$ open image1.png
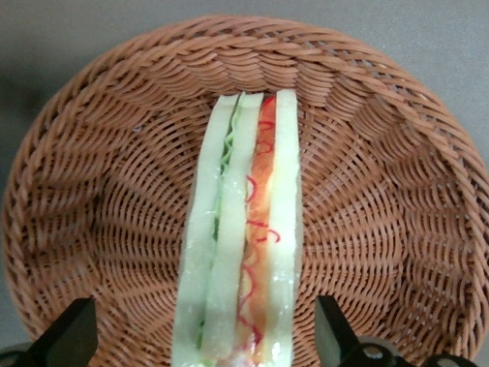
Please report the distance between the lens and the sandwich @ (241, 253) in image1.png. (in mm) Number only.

164

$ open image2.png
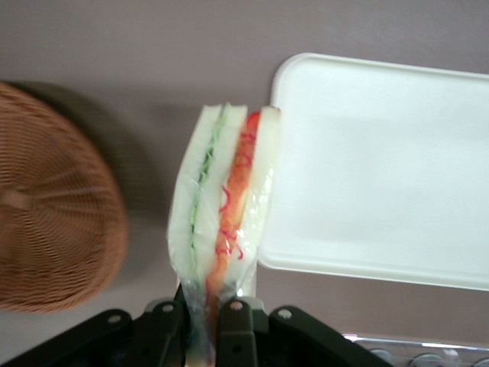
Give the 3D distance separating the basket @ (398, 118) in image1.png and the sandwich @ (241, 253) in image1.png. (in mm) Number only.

107

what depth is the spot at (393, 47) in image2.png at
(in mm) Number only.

300

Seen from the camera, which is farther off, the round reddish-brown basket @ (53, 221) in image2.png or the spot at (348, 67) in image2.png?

round reddish-brown basket @ (53, 221) in image2.png

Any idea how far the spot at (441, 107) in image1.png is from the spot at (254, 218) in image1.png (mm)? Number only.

107

